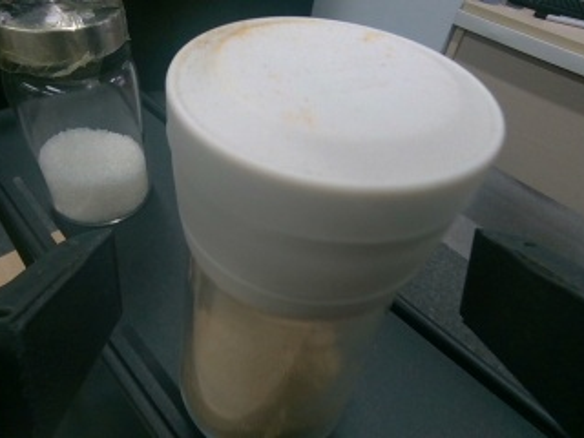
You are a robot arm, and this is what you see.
Depth reading at the jar at pixel <327, 183>? [millimetres] A rough figure will do. It may not be in the frame, in which case answer 'None'. It's roughly 53 mm from the lens.
Does the point at <92, 345> fall at a range of less than 30 mm from the camera? Reply YES or NO. NO.
Are the camera and the point at <110, 172> separated by more than 400 mm? Reply YES or NO. NO.
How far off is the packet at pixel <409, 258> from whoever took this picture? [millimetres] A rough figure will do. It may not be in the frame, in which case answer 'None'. None
